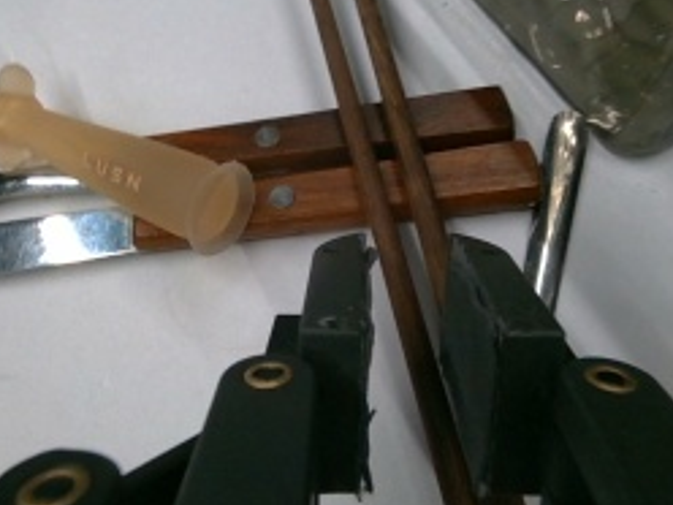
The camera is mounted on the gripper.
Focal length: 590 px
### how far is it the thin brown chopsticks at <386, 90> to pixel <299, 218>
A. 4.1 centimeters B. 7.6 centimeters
A. 4.1 centimeters

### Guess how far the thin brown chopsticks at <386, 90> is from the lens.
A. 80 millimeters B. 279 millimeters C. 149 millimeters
C. 149 millimeters

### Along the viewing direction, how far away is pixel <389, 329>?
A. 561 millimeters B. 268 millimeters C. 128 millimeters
C. 128 millimeters

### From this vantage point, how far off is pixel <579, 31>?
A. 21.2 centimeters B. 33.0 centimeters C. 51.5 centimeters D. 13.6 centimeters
D. 13.6 centimeters

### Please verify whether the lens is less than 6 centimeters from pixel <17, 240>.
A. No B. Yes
A. No

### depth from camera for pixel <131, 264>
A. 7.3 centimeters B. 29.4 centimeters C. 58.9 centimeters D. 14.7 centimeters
D. 14.7 centimeters

